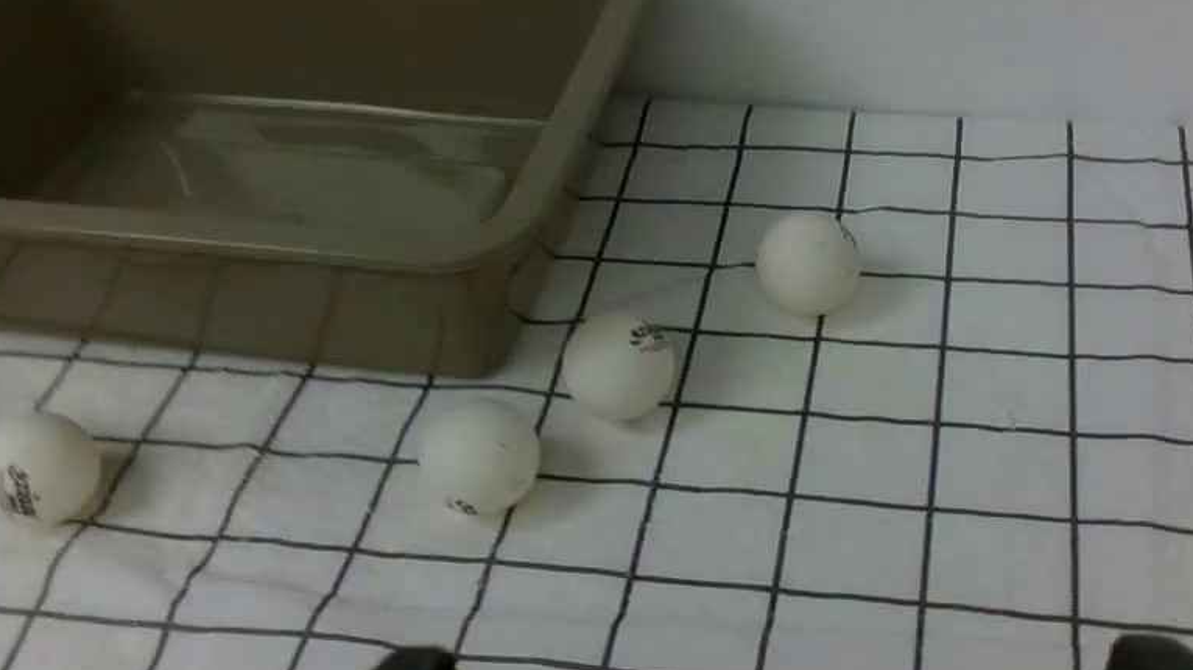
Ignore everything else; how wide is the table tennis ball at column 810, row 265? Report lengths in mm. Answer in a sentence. Edge to edge, the table tennis ball at column 810, row 265 spans 39 mm.
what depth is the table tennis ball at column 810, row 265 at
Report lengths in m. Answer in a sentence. The range from the camera to the table tennis ball at column 810, row 265 is 0.528 m.
